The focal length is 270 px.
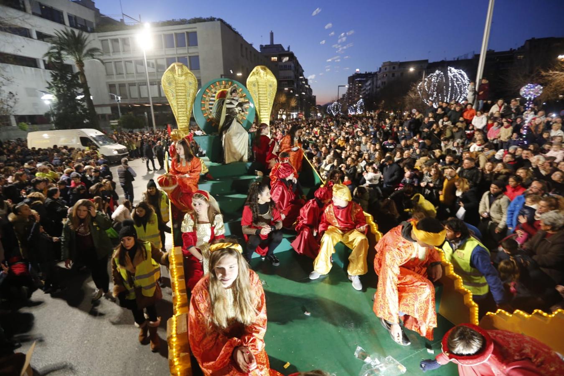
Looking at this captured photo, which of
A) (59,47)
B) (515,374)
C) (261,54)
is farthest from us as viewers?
(261,54)

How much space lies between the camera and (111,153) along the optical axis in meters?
17.5

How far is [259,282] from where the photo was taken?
263 cm

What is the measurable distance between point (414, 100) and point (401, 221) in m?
33.3

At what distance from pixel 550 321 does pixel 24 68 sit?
39.8m

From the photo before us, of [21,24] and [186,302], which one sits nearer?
[186,302]

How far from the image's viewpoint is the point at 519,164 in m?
6.23

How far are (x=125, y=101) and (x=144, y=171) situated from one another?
28.0m

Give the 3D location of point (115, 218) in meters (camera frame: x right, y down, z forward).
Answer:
(-3.28, 0.61, 5.25)

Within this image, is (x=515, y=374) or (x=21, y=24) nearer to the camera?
(x=515, y=374)

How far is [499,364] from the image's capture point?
1.97 metres

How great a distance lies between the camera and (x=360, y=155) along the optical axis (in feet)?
29.9

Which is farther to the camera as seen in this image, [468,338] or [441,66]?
[441,66]

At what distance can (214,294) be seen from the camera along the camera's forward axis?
7.93 ft

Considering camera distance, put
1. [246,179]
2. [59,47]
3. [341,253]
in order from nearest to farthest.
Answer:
[341,253], [246,179], [59,47]

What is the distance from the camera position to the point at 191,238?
12.2 feet

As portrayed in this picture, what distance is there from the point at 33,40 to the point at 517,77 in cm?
5069

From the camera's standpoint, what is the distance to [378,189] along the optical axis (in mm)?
6531

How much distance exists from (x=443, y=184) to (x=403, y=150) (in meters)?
1.86

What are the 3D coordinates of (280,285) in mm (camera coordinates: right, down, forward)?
(-16, 1509, 4094)

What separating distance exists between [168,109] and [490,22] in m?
38.4

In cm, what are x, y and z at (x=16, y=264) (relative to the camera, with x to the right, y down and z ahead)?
(-467, 135, 469)

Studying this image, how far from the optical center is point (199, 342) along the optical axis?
95.3 inches
